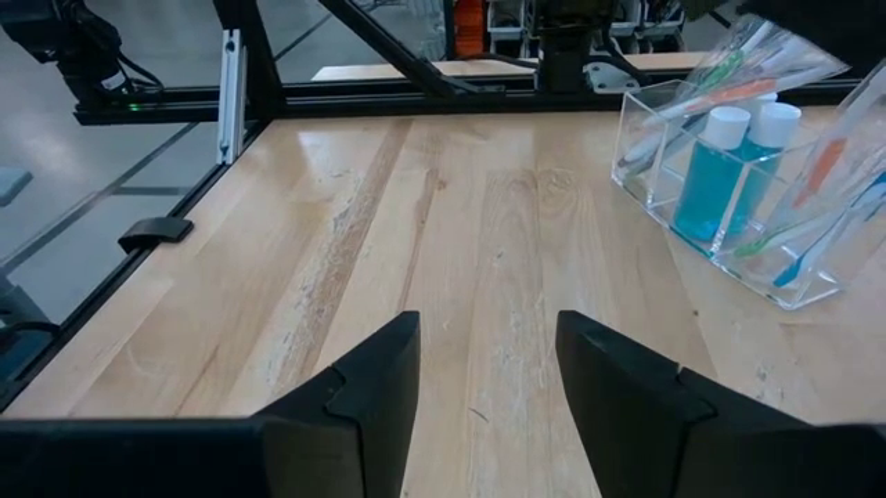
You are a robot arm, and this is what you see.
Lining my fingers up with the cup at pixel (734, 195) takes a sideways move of 17.2 cm to the right.
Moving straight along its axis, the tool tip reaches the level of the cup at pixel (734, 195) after 18.0 cm.
